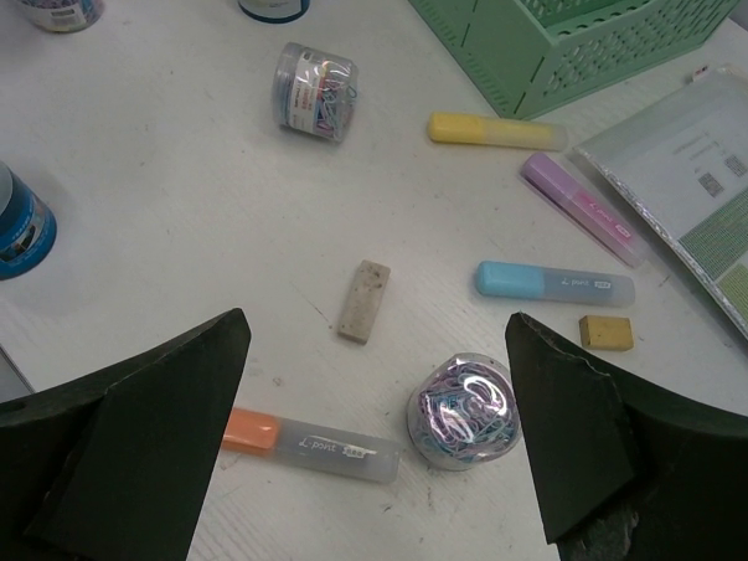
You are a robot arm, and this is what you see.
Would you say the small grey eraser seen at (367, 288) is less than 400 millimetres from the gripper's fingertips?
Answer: yes
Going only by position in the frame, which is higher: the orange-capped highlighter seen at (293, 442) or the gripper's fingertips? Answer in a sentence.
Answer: In the frame, the gripper's fingertips appear higher than the orange-capped highlighter seen at (293, 442).
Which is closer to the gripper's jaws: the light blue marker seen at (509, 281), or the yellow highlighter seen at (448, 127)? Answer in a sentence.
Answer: Closer one's the light blue marker.
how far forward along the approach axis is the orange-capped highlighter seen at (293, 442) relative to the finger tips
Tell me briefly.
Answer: Something like 17 millimetres.
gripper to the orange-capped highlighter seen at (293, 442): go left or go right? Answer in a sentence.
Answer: For the orange-capped highlighter seen at (293, 442), it's left.
